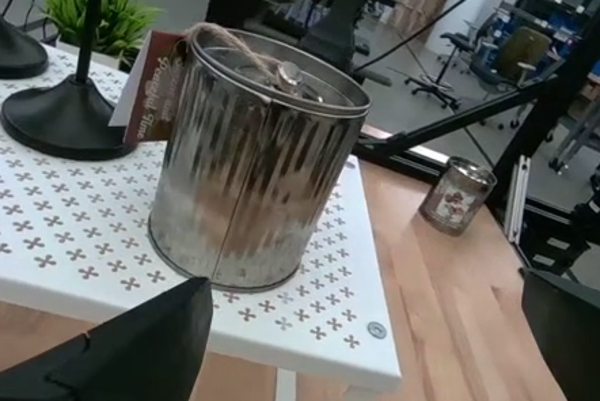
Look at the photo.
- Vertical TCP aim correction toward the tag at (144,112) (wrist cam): Up.
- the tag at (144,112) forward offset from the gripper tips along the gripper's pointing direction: 92 mm.
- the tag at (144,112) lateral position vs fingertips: Left by 87 mm.
